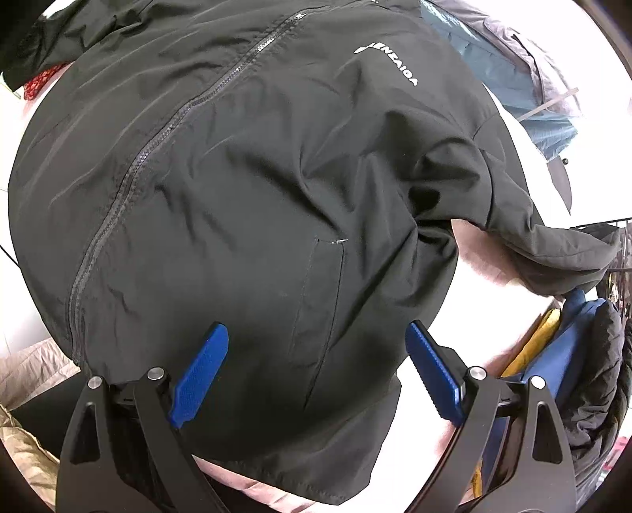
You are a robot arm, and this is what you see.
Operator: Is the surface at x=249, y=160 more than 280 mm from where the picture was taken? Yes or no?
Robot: No.
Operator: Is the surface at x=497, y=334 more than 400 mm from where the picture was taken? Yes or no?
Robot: No.
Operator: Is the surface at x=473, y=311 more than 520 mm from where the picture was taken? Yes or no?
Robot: No.
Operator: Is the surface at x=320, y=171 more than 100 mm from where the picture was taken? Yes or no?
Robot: Yes.
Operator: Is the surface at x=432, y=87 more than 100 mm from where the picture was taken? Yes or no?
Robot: Yes.
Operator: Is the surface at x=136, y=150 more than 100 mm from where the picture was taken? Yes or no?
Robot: Yes.
